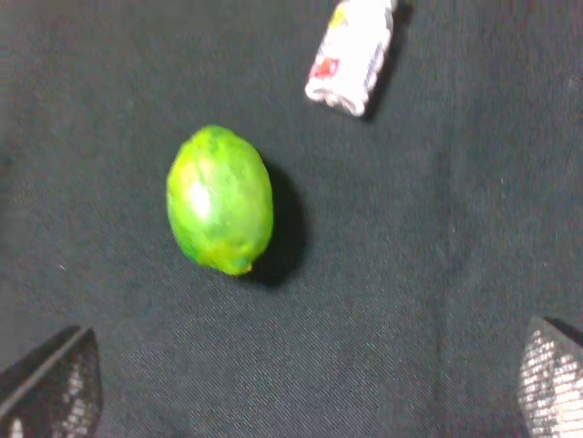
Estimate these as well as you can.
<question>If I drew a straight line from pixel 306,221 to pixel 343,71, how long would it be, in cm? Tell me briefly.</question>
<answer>Around 9.7 centimeters.</answer>
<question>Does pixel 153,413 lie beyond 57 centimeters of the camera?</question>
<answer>no</answer>
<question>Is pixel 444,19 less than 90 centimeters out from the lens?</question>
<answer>yes</answer>
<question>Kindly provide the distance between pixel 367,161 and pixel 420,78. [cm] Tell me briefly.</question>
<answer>Best guess: 6.5 centimeters.</answer>
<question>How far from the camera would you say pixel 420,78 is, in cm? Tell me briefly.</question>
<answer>36.6 centimeters or so.</answer>
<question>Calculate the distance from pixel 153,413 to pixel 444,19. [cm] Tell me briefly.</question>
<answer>The distance is about 32.0 centimeters.</answer>
